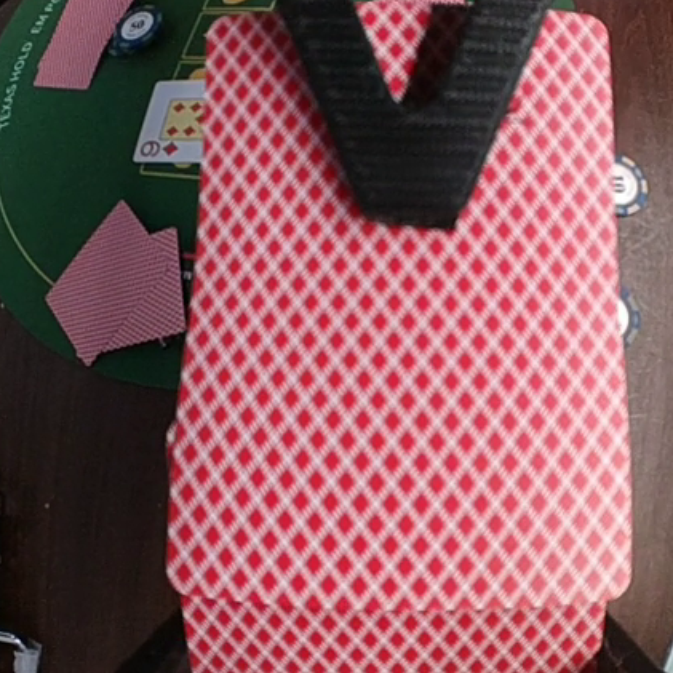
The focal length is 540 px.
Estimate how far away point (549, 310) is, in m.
0.070
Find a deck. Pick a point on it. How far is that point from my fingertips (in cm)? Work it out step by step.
Where the fingertips would meet: at (391, 625), depth ≈ 9.3 cm
Deck: at (397, 395), depth ≈ 6.9 cm
Forward = object depth − fingertip depth = 6.9 − 9.3 = -2.4 cm
Right of the fingertips ≈ 0.0 cm
Down from the fingertips ≈ -4.7 cm
Straight-line distance = √(forward² + right² + down²) = √((-2.4)² + 0.0² + (-4.7)²) = 5.3 cm
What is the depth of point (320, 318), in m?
0.070
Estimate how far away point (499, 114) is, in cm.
6.4
